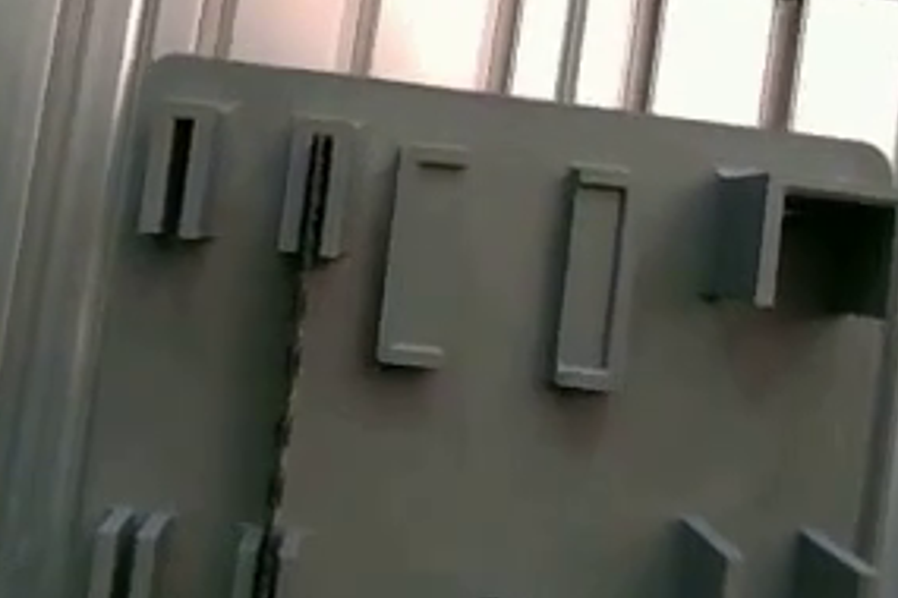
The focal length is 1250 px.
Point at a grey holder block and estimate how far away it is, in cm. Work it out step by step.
Pixel: (757, 262)
Endpoints: (712, 233), (896, 259)
Apparent span = √((896 - 712)² + (259 - 233)²) = 186 px
Real span ≈ 4.6 cm
Depth = focal length · real span / apparent span = 1250 · 4.6 / 186 = 30.9 cm
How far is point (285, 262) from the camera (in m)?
0.34
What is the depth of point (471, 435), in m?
0.34
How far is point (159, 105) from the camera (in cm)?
32.0
